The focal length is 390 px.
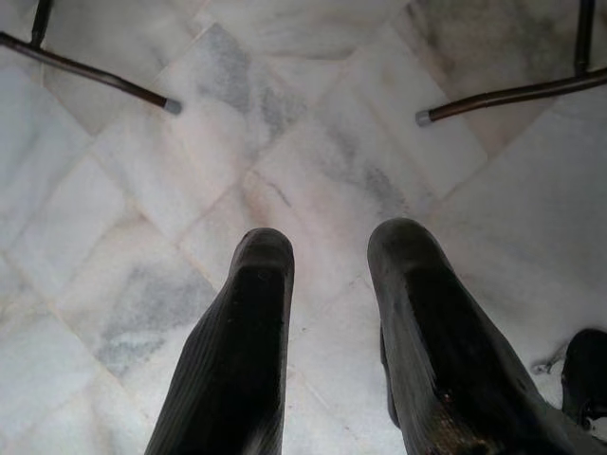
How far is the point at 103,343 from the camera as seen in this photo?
73.9cm

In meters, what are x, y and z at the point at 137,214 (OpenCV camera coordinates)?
(-0.321, -0.027, 0.752)

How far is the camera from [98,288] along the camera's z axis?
2.461ft

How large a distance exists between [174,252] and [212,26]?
457mm

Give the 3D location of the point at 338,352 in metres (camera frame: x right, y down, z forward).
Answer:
(0.056, 0.213, 0.676)

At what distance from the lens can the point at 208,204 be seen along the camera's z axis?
2.408ft

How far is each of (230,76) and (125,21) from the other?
0.915 ft

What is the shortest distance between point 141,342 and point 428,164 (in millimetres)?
614

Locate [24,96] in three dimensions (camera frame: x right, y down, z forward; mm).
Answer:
(-598, -282, 835)

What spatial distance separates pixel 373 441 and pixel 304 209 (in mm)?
412

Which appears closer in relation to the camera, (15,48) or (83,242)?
(15,48)

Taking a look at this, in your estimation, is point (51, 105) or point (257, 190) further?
point (51, 105)

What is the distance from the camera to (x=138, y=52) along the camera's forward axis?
804 mm

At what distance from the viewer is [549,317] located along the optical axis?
2.118ft

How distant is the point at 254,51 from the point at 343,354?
0.591 m

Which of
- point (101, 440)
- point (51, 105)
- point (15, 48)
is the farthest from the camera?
point (51, 105)

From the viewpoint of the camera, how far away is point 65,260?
2.517ft

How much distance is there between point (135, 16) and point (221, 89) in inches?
10.54

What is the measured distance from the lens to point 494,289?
0.660 meters

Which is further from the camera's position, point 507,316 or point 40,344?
point 40,344

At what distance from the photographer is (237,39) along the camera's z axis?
770 mm

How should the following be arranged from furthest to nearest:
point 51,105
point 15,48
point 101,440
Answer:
point 51,105 → point 101,440 → point 15,48

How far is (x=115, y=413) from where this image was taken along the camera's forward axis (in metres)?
0.727
